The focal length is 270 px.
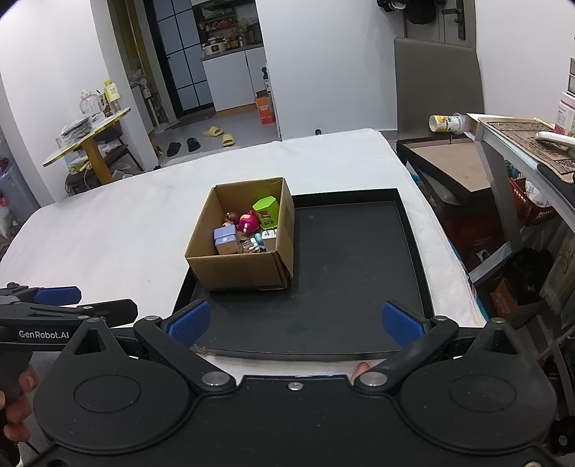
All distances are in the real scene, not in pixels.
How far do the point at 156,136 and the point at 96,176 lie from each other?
1.74 metres

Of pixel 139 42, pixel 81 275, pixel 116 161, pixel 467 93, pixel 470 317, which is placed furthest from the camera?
pixel 139 42

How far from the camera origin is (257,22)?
2.29m

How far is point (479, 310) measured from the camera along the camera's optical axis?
35.7cm

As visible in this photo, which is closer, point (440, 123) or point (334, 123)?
point (440, 123)

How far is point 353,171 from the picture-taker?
2.266ft

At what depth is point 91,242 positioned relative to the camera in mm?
678

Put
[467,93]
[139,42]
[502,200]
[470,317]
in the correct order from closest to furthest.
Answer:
[470,317], [502,200], [467,93], [139,42]

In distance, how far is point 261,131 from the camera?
224.1cm

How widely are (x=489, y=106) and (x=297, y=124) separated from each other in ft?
4.22

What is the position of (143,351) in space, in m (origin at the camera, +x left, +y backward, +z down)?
(0.052, -0.076, 0.039)

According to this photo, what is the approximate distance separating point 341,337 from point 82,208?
1.14 m

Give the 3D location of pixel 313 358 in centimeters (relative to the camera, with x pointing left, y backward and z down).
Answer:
(-2.6, -34.8, 16.8)

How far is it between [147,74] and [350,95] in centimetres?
278.9

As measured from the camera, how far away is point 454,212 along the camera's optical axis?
59.4 centimetres

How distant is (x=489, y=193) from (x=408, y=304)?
383mm

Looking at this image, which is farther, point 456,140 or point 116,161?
point 116,161

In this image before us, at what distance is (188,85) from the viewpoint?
2925mm

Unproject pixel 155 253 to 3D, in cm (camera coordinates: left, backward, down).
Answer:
(33.6, -57.9, 3.7)

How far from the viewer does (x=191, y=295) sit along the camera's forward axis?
0.47 m

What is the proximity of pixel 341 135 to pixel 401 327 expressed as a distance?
2.880ft

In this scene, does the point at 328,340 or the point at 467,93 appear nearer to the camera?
the point at 328,340

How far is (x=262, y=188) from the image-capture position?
54.2 centimetres
